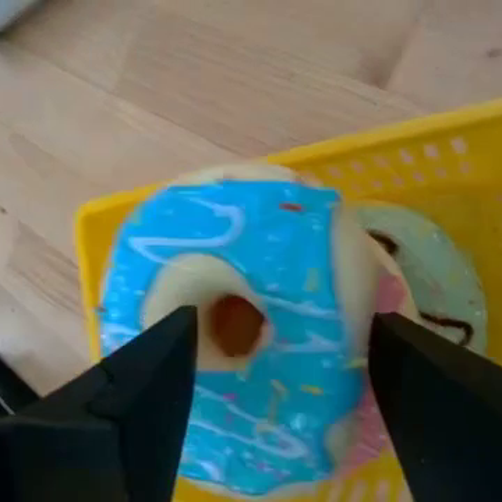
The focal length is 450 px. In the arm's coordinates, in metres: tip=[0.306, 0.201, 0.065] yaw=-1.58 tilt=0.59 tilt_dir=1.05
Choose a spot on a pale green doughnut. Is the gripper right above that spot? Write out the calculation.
Pale green doughnut: at (423, 285)
Where the gripper would land: (288, 325)
Gap right in the image ≈ 0.023 m
Gap up in the image ≈ 0.005 m
Image right, in the arm's axes = (cos(yaw), sin(yaw)) = (cos(-1.58), sin(-1.58)) = (-0.009, -1.000)
Image up, in the arm's axes = (-sin(yaw), cos(yaw)) = (1.000, -0.009)
Move = gap right × image right + gap up × image up = 0.023 × (-0.009, -1.000) + 0.005 × (1.000, -0.009) = (0.005, -0.023) m
Target = tip + move = (0.306, 0.201) + (0.005, -0.023) = (0.311, 0.178) m
Distance to move = √(0.005² + (-0.023)²) = 0.024 m
Lined up (within 0.02 m)? 0.024 ≥ 0.02, so no
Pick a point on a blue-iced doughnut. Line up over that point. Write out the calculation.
Blue-iced doughnut: at (223, 342)
Where the gripper would land: (288, 325)
Gap right in the image ≈ -0.012 m
Gap up in the image ≈ -0.003 m
Image right, in the arm's axes = (cos(yaw), sin(yaw)) = (cos(-1.58), sin(-1.58)) = (-0.009, -1.000)
Image up, in the arm's axes = (-sin(yaw), cos(yaw)) = (1.000, -0.009)
Move = gap right × image right + gap up × image up = -0.012 × (-0.009, -1.000) + (-0.003) × (1.000, -0.009) = (-0.003, 0.012) m
Target = tip + move = (0.306, 0.201) + (-0.003, 0.012) = (0.303, 0.213) m
Distance to move = √((-0.003)² + 0.012²) = 0.012 m
Lined up to begin with (within 0.02 m)? 0.012 < 0.02, so yes
